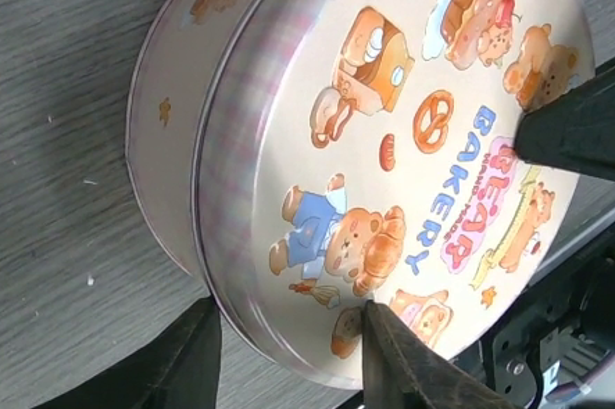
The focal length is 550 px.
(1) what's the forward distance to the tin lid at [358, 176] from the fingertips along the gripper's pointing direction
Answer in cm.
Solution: 1.3cm
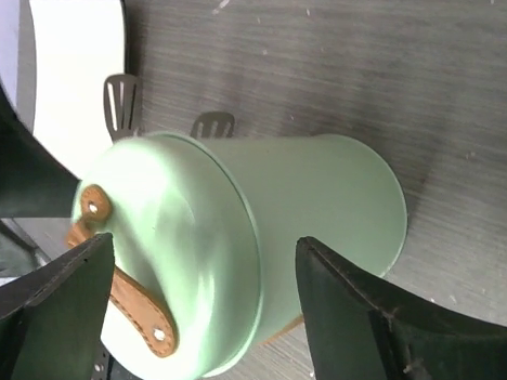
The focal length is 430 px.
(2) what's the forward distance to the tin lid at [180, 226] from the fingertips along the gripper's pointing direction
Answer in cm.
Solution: 0.8cm
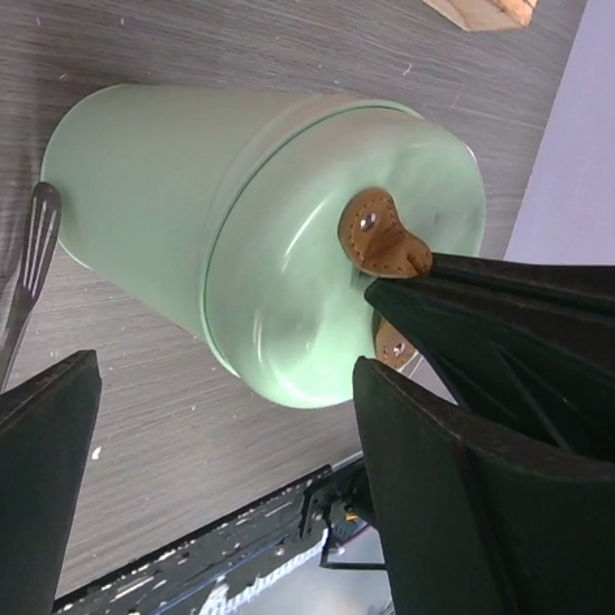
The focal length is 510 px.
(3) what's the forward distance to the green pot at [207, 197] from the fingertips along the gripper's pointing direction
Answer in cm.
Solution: 4.5cm
